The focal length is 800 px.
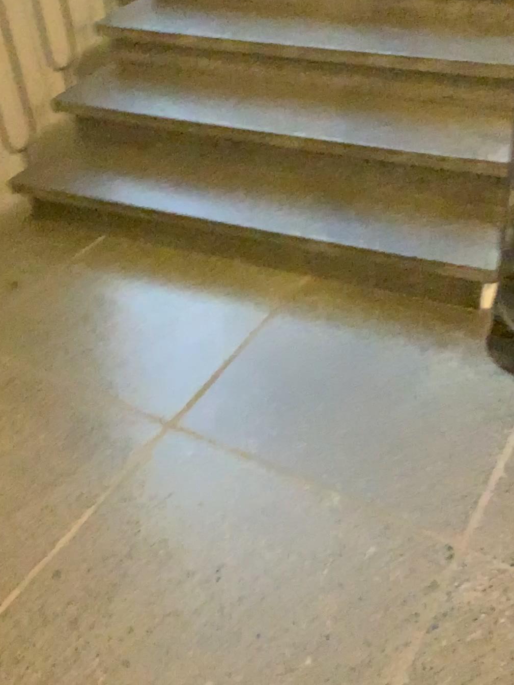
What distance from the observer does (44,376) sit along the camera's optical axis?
6.92 feet

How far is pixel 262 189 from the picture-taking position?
247cm

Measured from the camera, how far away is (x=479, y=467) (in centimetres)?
177

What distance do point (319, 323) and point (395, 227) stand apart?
36cm

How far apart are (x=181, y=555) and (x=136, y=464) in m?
0.28

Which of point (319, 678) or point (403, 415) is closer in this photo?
point (319, 678)

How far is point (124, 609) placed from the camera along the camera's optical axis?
1.57 metres

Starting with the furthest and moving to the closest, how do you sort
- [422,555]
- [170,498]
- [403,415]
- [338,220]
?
[338,220] → [403,415] → [170,498] → [422,555]

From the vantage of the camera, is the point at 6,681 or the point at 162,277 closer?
the point at 6,681

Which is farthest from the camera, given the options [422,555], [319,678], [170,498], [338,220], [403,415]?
[338,220]

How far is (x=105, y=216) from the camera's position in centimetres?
268

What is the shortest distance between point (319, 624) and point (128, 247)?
4.66ft

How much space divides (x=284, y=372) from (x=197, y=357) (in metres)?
0.24

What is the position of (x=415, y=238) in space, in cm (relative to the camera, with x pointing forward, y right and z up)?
(223, 44, 29)

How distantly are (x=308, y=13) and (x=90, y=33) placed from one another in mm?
957

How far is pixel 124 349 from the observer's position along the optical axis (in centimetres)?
217

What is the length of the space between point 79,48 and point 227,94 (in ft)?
2.75

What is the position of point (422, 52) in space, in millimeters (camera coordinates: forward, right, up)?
(2560, 541, 949)

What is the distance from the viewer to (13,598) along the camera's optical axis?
5.29 feet

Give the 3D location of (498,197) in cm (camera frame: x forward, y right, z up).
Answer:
(227, 69, 42)

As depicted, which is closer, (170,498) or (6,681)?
(6,681)

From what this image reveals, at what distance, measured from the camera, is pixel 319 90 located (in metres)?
2.62

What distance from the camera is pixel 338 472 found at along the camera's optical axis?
1.79 meters
